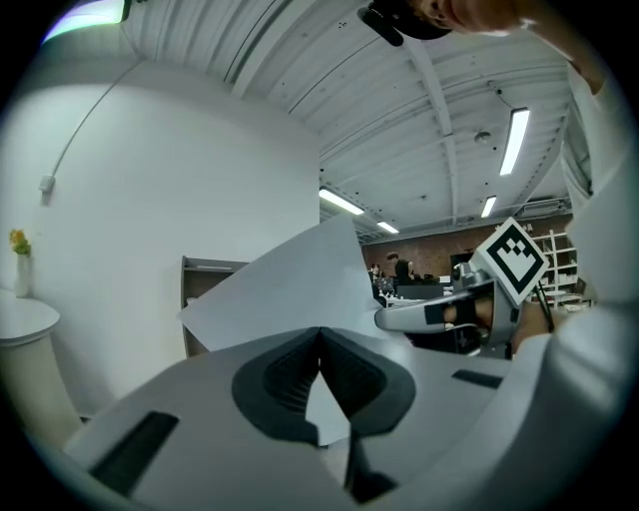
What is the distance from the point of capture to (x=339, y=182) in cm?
252.9

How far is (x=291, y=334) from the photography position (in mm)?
93

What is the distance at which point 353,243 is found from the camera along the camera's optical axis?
0.168 meters

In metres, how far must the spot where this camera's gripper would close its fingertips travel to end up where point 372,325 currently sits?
0.082

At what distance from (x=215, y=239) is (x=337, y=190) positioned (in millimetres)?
2549

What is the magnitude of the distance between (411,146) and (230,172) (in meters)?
2.175

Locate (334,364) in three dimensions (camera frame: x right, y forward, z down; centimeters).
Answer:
(1.0, 8.4, 7.1)

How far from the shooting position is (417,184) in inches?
94.07

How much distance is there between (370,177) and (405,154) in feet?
2.335

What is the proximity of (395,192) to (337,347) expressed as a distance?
336.5 cm

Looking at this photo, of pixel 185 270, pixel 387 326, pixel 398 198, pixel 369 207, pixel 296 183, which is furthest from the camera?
pixel 369 207

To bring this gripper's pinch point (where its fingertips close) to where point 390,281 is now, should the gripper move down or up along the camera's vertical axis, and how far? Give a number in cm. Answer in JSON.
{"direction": "down", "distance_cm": 49.8}

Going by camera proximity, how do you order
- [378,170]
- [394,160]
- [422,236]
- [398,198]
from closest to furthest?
[394,160] < [378,170] < [398,198] < [422,236]

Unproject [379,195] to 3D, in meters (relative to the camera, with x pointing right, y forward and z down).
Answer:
(1.277, 2.905, -1.253)

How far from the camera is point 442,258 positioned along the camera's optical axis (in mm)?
3999

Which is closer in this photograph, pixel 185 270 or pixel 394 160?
pixel 185 270

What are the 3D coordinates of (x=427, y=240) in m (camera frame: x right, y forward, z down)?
(3.616, 4.352, -0.491)

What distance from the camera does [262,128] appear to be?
0.987 metres

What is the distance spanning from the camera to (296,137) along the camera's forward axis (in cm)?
124.0

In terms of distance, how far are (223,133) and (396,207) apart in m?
3.674

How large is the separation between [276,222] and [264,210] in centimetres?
11.9

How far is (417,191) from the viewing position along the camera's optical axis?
8.551 ft

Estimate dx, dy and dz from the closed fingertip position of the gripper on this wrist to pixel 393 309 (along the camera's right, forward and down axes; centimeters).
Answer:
(7.4, 3.9, 0.7)

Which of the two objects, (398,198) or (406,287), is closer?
(406,287)

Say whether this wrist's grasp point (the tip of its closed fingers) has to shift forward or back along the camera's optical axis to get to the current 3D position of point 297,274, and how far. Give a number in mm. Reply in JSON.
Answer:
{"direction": "forward", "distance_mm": 42}

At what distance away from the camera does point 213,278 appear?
2.356 feet

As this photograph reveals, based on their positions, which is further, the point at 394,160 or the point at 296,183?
the point at 394,160
